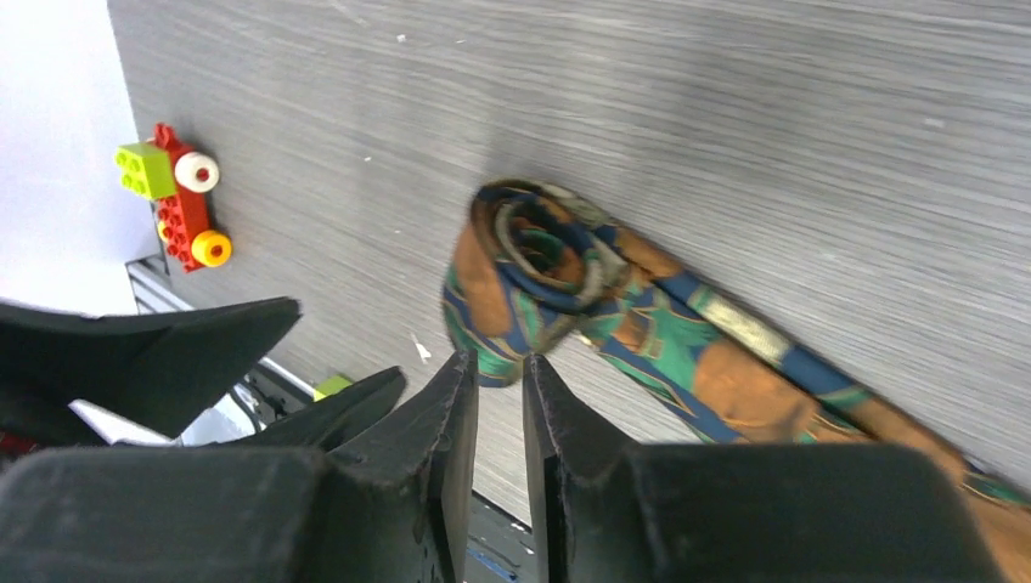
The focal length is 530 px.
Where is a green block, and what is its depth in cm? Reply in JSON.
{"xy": [141, 158], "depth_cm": 36.1}
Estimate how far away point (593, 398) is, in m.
0.288
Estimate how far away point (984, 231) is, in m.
0.170
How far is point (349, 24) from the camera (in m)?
0.276
